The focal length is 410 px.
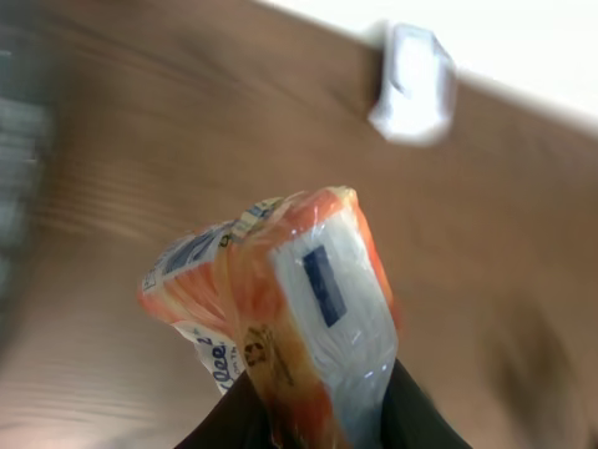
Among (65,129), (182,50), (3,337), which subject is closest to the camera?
(3,337)

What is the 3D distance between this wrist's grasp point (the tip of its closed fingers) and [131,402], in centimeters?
39.2

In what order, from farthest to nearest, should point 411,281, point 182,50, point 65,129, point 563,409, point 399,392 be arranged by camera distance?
point 563,409, point 411,281, point 182,50, point 65,129, point 399,392

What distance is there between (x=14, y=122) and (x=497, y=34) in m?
0.633

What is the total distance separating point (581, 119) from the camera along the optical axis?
0.764 metres

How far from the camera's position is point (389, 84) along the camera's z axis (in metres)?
0.526

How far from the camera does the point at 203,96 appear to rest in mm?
503

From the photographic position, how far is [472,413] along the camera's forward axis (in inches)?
21.84

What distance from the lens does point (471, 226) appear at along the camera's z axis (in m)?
0.616

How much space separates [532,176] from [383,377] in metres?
0.734

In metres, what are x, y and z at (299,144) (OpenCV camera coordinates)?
(0.001, -0.106, 0.536)

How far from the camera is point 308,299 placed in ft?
0.235

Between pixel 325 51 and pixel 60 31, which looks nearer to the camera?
pixel 60 31

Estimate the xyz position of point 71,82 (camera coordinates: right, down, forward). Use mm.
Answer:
(-249, -155, 453)

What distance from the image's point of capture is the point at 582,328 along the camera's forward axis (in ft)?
2.172

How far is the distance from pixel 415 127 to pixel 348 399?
22.45 inches

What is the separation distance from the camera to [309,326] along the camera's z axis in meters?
0.071

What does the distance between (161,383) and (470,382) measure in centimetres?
41.4

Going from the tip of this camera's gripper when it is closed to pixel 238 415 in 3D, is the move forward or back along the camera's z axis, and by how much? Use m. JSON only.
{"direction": "back", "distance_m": 0.032}

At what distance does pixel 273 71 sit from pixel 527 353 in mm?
565

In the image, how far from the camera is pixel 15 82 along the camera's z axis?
0.420 metres

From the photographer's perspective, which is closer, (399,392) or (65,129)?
(399,392)

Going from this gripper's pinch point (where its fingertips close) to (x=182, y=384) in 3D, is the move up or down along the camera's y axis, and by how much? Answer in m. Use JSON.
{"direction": "down", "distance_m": 0.137}

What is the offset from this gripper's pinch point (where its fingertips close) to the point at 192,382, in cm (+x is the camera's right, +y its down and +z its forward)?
(-11.7, 13.6, 34.3)

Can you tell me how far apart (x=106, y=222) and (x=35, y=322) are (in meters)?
0.116

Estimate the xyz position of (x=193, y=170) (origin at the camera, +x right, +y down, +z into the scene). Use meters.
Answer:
(-0.123, -0.064, 0.482)

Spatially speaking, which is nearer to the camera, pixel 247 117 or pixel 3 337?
pixel 3 337
